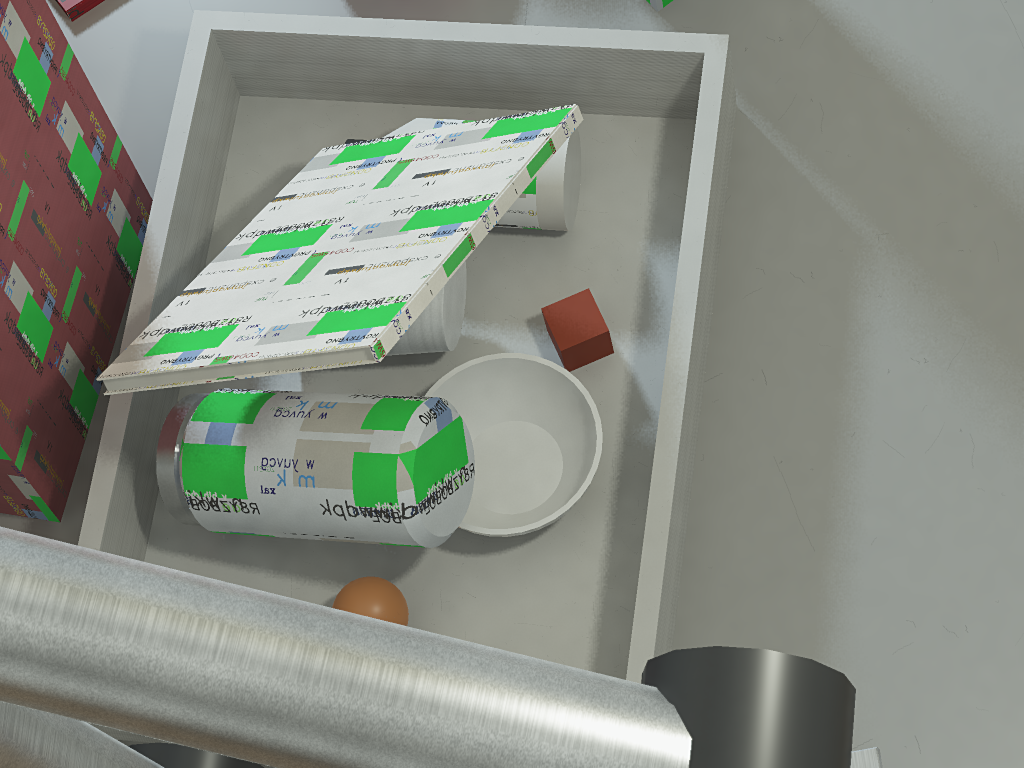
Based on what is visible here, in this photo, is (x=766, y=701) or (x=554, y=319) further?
(x=554, y=319)

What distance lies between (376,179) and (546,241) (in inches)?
5.25

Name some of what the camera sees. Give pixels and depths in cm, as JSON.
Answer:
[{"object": "book", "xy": [344, 254], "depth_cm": 128.2}, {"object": "jar", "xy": [317, 466], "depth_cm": 130.2}]

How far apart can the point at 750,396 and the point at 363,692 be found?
601mm

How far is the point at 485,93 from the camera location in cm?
148.0

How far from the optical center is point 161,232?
1.406m

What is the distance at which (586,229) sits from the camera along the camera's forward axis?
145.4 cm

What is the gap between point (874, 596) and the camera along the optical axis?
1.346 m

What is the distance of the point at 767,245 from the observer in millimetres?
1438

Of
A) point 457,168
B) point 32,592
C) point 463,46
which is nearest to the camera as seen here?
point 32,592

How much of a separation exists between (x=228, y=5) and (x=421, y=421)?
0.376 metres

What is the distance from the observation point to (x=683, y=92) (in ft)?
4.754

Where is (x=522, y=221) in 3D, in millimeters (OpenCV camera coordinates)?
(6, -89, 1428)

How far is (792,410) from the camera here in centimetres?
139.5

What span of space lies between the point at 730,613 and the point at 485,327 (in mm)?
214

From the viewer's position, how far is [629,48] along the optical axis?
1.415m

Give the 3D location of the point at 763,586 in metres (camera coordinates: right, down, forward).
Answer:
(0.130, 0.105, 1.356)

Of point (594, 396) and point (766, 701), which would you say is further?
point (594, 396)
